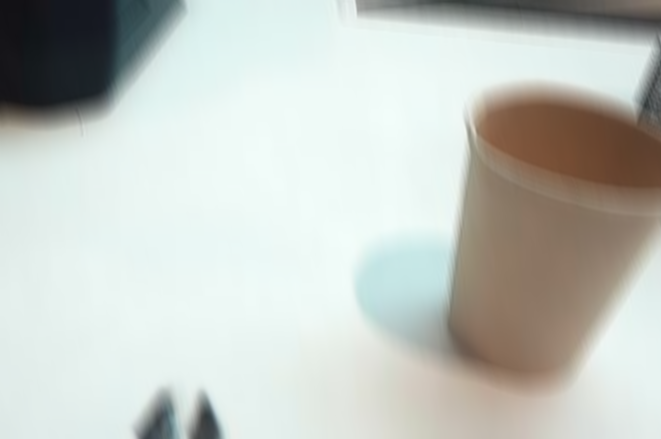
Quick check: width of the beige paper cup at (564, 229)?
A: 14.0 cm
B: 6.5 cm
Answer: B
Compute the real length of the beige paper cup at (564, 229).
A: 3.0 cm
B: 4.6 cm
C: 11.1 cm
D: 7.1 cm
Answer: C
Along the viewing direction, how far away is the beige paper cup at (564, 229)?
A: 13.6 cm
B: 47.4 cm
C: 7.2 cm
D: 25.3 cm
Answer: D
